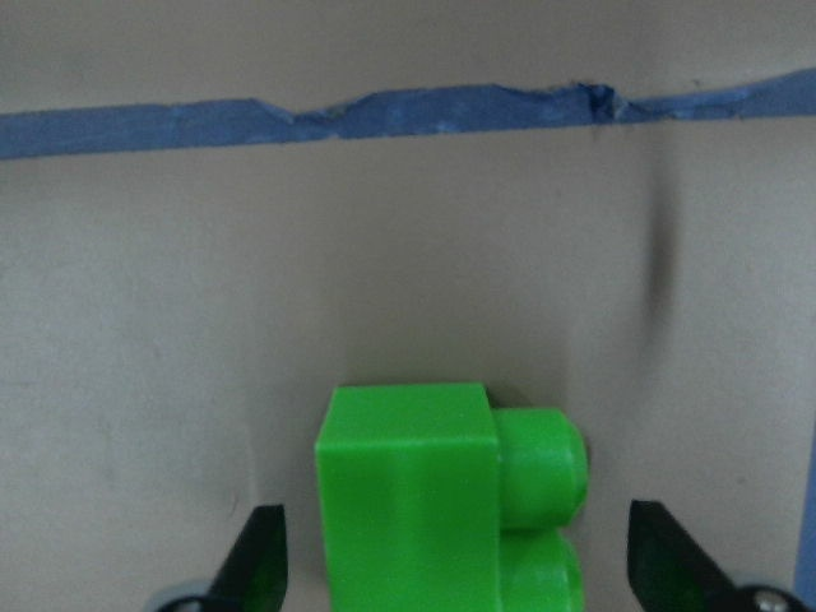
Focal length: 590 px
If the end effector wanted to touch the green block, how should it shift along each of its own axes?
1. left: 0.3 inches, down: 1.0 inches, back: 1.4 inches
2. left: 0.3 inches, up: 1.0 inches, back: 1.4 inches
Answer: 2
